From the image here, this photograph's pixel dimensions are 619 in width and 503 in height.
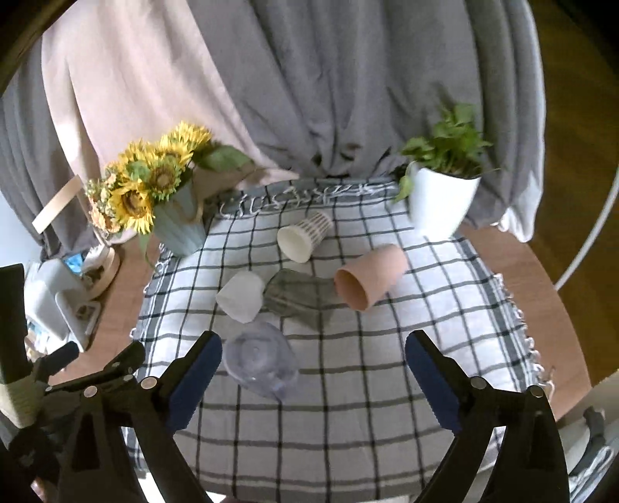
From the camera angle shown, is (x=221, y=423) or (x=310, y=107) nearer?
(x=221, y=423)

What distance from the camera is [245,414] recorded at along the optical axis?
0.266m

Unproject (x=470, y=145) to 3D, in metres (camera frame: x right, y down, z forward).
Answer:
(0.241, -0.184, 0.272)

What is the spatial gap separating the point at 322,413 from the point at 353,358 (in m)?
0.088

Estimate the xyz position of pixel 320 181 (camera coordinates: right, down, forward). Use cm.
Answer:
(1.8, -20.4, 54.9)

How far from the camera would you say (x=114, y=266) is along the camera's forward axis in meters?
0.480

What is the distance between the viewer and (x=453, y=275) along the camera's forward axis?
0.377 m

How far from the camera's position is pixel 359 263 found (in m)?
0.336

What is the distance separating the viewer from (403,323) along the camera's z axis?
13.16 inches

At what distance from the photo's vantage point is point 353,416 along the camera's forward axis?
0.255 m

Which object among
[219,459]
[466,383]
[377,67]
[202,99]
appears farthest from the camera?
[202,99]

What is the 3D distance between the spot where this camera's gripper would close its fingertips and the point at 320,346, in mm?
213

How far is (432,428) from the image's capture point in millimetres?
224

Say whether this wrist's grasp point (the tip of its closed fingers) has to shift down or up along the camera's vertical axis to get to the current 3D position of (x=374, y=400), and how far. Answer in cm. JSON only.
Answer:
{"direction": "down", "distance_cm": 13.7}

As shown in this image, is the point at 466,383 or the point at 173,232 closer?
the point at 466,383

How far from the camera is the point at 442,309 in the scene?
1.109ft

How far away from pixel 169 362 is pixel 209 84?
0.565 metres

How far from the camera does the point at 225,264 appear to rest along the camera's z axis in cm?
45.4

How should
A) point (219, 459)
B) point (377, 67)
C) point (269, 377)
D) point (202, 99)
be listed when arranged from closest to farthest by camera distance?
1. point (269, 377)
2. point (219, 459)
3. point (377, 67)
4. point (202, 99)

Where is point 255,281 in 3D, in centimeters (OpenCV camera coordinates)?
(-8.6, 2.2, 34.9)

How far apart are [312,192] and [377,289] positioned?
0.320 meters

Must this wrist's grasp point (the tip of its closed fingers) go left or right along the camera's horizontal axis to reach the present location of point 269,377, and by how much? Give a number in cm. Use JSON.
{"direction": "left", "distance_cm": 4.0}

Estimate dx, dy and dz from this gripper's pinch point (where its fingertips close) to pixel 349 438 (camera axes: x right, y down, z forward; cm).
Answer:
(4.4, 17.5, 10.6)

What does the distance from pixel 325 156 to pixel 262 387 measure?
48.1 centimetres

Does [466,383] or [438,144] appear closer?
[466,383]

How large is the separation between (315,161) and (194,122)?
0.953 ft

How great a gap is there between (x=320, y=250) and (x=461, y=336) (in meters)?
0.294
